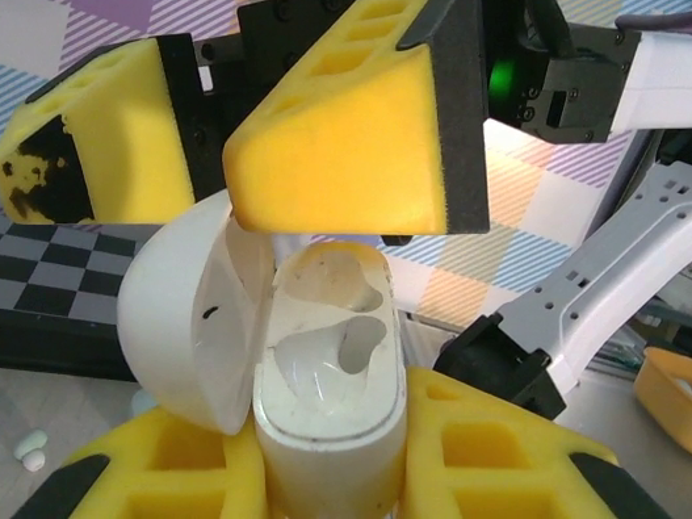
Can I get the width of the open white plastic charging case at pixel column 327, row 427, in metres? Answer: 0.042
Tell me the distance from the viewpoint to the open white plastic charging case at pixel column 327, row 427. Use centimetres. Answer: 6.1
